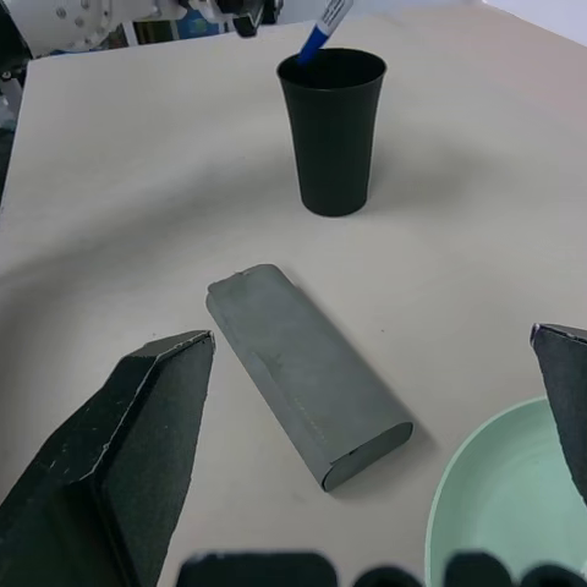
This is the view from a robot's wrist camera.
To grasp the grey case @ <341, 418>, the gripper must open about 57 mm.
